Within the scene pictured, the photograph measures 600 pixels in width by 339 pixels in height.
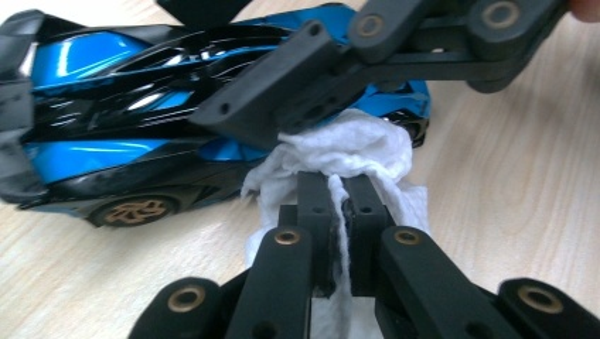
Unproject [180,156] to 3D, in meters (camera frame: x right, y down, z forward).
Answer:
(-0.035, -0.004, 0.089)

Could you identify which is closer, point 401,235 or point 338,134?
point 401,235

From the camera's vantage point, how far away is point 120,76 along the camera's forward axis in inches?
3.53

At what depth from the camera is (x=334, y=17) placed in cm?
12.9

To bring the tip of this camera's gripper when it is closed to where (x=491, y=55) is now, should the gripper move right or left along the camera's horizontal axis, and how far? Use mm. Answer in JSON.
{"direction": "right", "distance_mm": 24}

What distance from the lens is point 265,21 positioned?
12.0cm

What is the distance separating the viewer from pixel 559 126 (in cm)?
15.5

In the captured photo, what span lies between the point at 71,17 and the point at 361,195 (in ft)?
0.518

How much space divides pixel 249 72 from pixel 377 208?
0.042m

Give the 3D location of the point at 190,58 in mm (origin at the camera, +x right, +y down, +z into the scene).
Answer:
(-35, -35, 96)

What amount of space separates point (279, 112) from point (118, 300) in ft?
0.249

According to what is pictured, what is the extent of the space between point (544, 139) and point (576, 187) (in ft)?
0.086

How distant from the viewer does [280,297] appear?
0.151 feet

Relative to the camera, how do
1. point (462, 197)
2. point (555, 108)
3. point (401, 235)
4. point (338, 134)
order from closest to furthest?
point (401, 235) < point (338, 134) < point (462, 197) < point (555, 108)

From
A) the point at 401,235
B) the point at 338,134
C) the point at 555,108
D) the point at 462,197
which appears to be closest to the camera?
the point at 401,235

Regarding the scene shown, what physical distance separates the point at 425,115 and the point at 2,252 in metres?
0.151

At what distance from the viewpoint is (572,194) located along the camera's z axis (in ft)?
0.449

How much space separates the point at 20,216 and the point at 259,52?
0.094 metres

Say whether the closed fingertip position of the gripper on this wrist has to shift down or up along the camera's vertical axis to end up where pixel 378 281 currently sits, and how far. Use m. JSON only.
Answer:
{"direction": "down", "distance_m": 0.023}

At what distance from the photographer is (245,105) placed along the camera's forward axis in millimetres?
71

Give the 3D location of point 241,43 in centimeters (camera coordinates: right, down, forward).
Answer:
(-2.0, -4.2, 10.2)

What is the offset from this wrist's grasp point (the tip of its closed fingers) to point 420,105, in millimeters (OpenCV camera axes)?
(37, -27, 7)

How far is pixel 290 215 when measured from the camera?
0.255 ft

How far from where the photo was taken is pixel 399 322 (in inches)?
2.28

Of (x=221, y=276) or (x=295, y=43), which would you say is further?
(x=221, y=276)

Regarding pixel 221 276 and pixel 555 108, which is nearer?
pixel 221 276

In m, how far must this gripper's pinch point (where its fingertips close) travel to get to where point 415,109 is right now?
0.042
